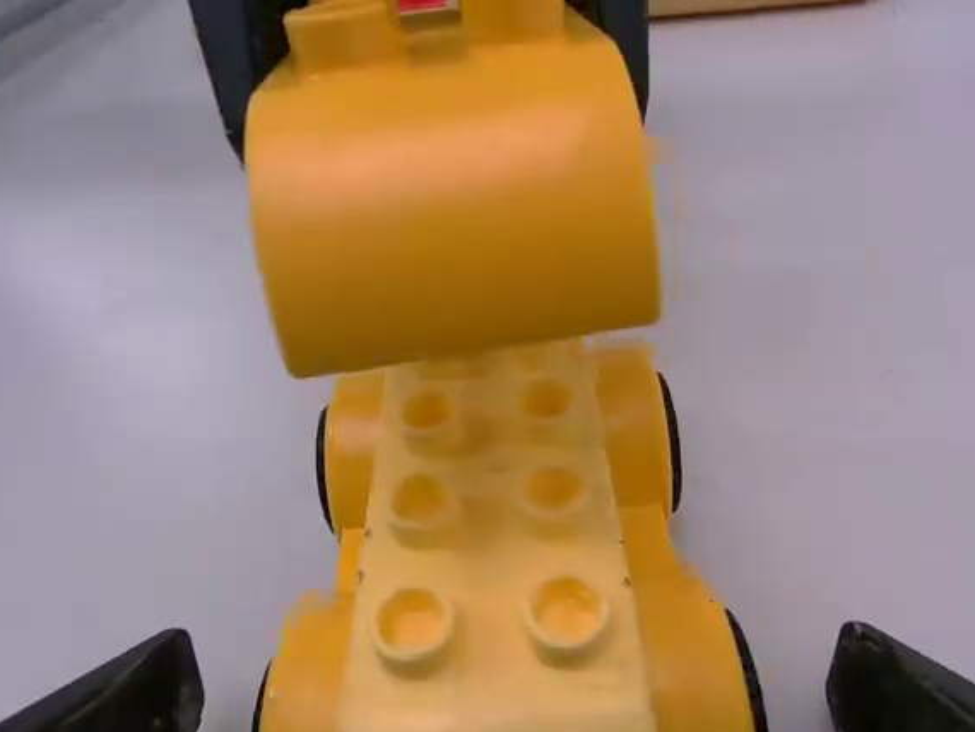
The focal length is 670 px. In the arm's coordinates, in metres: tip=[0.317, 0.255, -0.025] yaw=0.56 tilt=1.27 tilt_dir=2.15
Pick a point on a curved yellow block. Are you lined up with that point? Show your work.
Curved yellow block: pixel (450, 206)
Spot straight below the gripper: (516, 664)
Error right in the picture ≈ -0.001 m
Error up in the picture ≈ 0.006 m
Picture right, in the arm's axes = (cos(yaw), sin(yaw)) = (cos(0.56), sin(0.56)) = (0.847, 0.531)
Picture up, in the arm's axes = (-sin(yaw), cos(yaw)) = (-0.531, 0.847)
Move = error right * picture right + error up * picture up = -0.001 * (0.847, 0.531) + 0.006 * (-0.531, 0.847) = (-0.004, 0.005) m
Target = tip + move = (0.317, 0.255) + (-0.004, 0.005) = (0.313, 0.260) m
Distance to move = sqrt((-0.004)^2 + 0.005^2) = 0.006 m
Lined up (within 0.02 m)? 0.006 < 0.02, so yes
